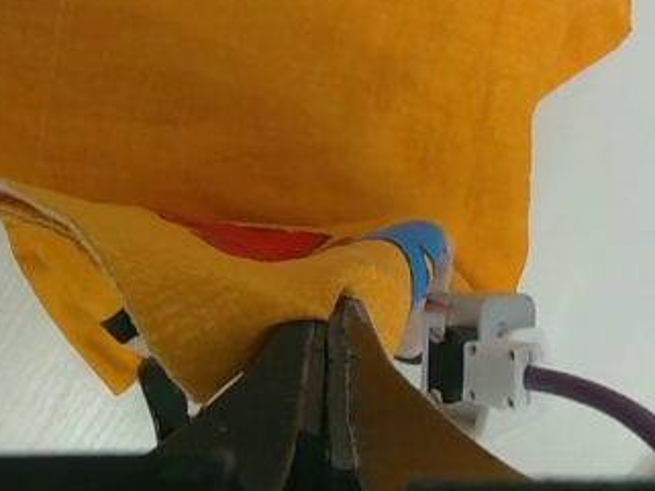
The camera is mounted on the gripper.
Input: What's the z-distance of pixel [260, 219] from the camera? Roughly is fine. Reply in plain English.
Output: Roughly 34 cm from the viewpoint.
Input: Pixel [651, 320] nearer to the lens than pixel [13, 406]? Write 1 for yes and 0 for no.
Output: 0
Input: Which is further off, pixel [78, 27] or pixel [545, 131]? Reply in plain English.
Output: Pixel [545, 131] is farther.
Input: Give me the depth of pixel [423, 5]. Roughly is fine. Reply in plain English.
Output: Its depth is about 34 cm.
Input: Are the camera and pixel [56, 11] more than 70 cm apart? Write 1 for yes and 0 for no.
Output: 0
